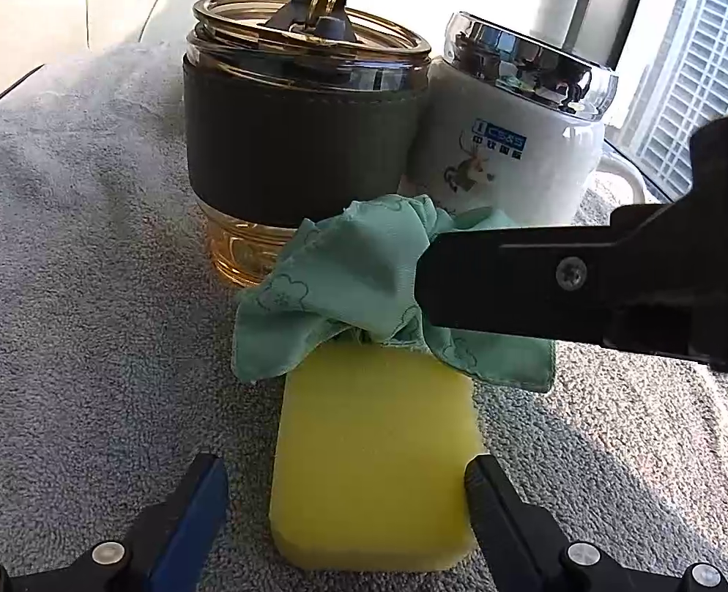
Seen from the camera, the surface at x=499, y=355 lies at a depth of 14 centimeters.
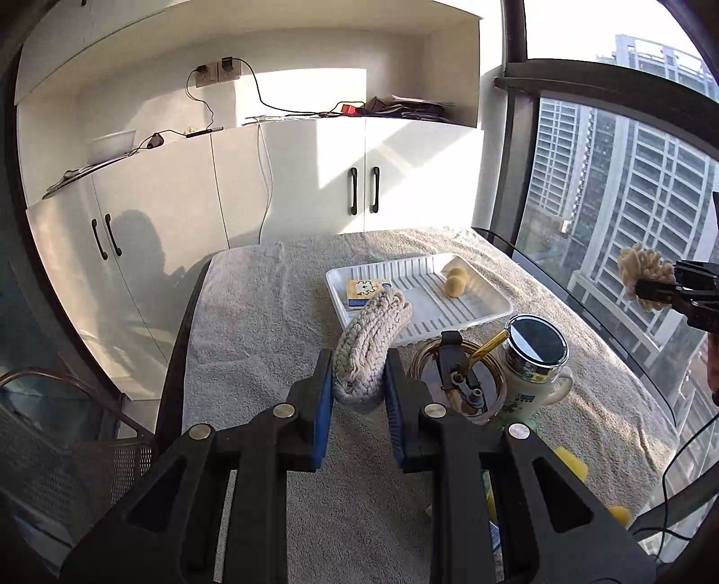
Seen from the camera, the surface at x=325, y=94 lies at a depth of 86 centimeters.
